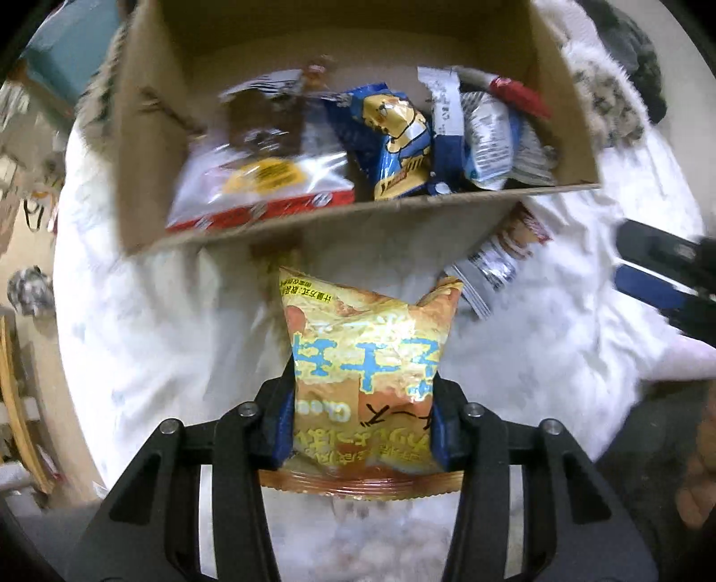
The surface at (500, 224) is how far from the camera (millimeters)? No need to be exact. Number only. 193
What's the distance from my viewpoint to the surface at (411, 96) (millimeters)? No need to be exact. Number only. 186
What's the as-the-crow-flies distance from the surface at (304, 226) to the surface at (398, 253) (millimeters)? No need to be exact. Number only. 67
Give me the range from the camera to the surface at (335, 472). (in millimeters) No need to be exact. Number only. 83
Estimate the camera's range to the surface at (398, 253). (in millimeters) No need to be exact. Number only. 184
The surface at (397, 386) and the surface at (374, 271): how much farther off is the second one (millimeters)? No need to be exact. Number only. 98
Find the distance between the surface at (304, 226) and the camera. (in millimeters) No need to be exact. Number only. 180
